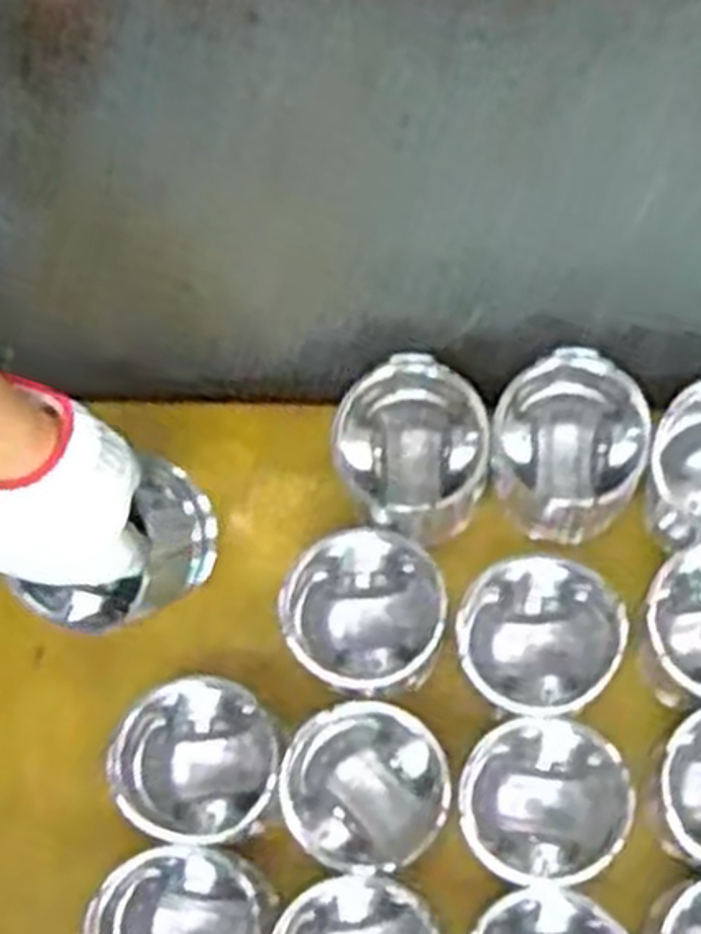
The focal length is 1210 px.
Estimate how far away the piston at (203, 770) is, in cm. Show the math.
Opposite edges: (105, 759), (280, 759)
Physical size: about 10.0 cm
Size in pixels = 280 - 105 = 175 px
Distance = focal length * physical size / size in pixels = 1210 * 10.0 / 175 = 69.1 cm
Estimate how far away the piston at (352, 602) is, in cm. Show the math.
Opposite edges: (277, 611), (447, 611)
Physical size: about 9.9 cm
Size in pixels = 447 - 277 = 170 px
Distance = focal length * physical size / size in pixels = 1210 * 9.9 / 170 = 70.5 cm
